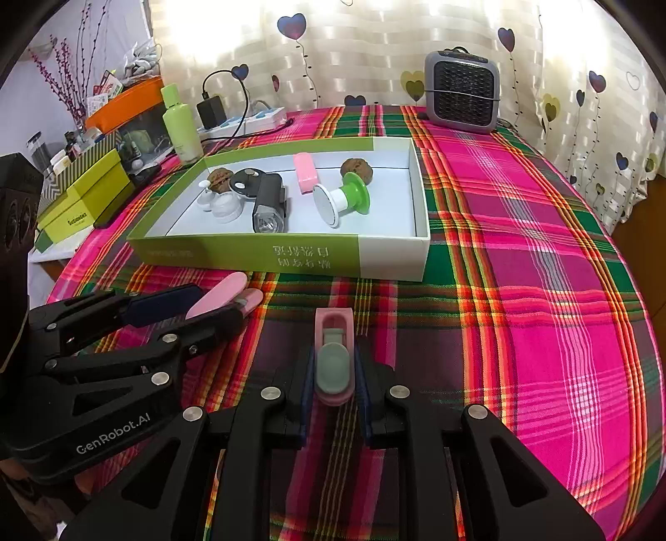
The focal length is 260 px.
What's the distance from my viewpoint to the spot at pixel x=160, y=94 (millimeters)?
The camera is 396mm from the spot at pixel x=160, y=94.

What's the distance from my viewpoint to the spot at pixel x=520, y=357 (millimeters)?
The camera is 106mm from the spot at pixel x=520, y=357.

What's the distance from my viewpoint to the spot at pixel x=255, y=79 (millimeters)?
The camera is 454mm from the spot at pixel x=255, y=79.

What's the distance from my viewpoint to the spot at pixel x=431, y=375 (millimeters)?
The camera is 113mm from the spot at pixel x=431, y=375.

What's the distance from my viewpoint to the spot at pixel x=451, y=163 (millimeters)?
The camera is 240mm from the spot at pixel x=451, y=163.

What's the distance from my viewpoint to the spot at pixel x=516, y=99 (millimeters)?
The camera is 361mm from the spot at pixel x=516, y=99.

